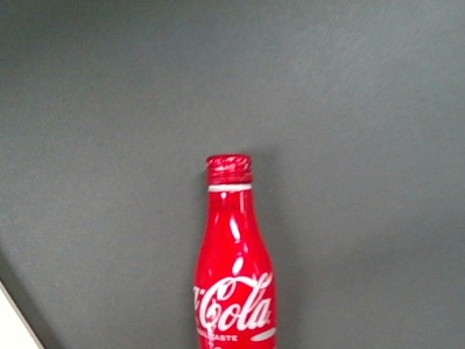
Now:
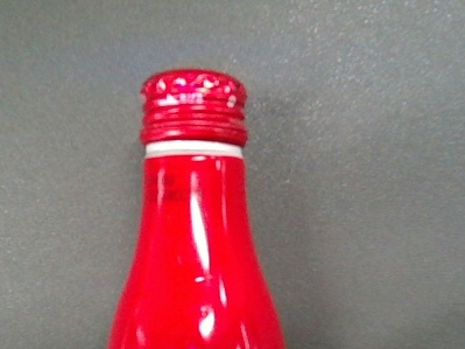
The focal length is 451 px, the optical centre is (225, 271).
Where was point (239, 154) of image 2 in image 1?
[250, 187]
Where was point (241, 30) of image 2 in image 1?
[245, 118]
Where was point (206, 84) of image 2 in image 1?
[235, 160]
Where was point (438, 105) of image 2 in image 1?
[344, 149]
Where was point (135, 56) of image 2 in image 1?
[194, 133]
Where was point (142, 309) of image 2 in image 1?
[212, 255]
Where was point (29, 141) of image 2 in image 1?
[144, 177]
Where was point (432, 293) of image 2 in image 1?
[346, 242]
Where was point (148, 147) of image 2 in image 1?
[210, 186]
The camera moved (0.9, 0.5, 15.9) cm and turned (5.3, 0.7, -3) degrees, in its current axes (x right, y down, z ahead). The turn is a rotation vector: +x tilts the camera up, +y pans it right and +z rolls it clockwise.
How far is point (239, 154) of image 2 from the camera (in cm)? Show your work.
Match in image 1: (250, 187)
Lens distortion: small
With the camera's turn undone = (250, 187) rotated by (-5.3, -0.7, 3) degrees = (247, 231)
Disparity in y = 231 - 154 = 77 px
Pixels from centre = 231 - 271 = -40 px
Depth = (focal length * move down - pixels from centre * move ahead) / disparity = (451 * 0.5 - (-40) * 15.9) / 77 = (225.5 - (-636)) / 77 = 861.5 / 77 = 11.2 cm
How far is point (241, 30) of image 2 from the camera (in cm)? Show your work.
Match in image 1: (245, 118)
Lens distortion: small
With the camera's turn undone = (245, 118) rotated by (-5.3, -0.7, 3) degrees = (246, 164)
Disparity in y = 164 - 30 = 134 px
Pixels from centre = 164 - 271 = -107 px
Depth = (focal length * move down - pixels from centre * move ahead) / disparity = (451 * 0.5 - (-107) * 15.9) / 134 = (225.5 - (-1701.3)) / 134 = 1926.8 / 134 = 14.4 cm
